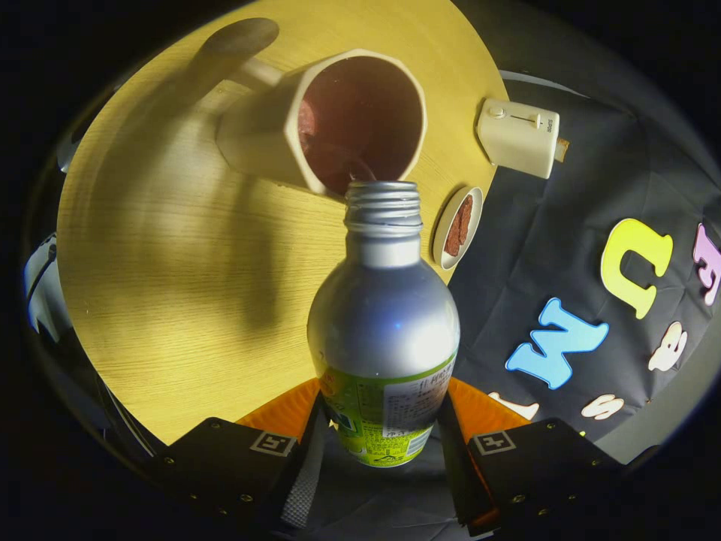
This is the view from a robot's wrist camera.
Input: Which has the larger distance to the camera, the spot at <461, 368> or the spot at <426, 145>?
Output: The spot at <461, 368>
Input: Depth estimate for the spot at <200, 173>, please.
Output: 164 millimetres
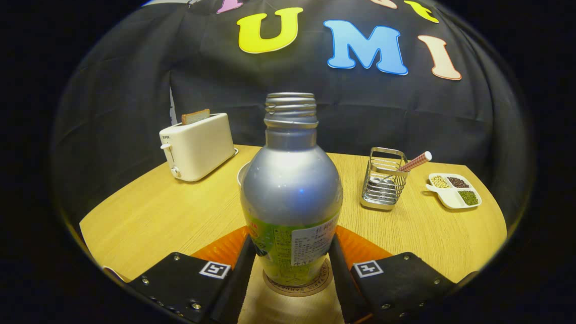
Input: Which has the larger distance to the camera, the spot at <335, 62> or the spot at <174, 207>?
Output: The spot at <335, 62>
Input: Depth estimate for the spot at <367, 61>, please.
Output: 443 millimetres
